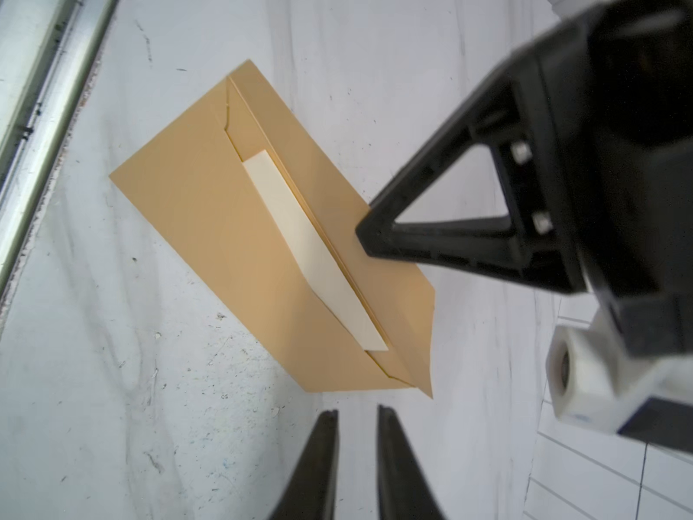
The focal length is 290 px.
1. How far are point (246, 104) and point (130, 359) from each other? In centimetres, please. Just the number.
19.2
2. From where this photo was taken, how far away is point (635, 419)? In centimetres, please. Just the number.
10.8
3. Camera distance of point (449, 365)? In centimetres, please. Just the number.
39.3
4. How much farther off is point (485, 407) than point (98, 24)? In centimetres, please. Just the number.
25.1
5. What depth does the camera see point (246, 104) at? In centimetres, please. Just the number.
10.8
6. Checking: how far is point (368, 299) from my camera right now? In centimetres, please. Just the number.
13.7
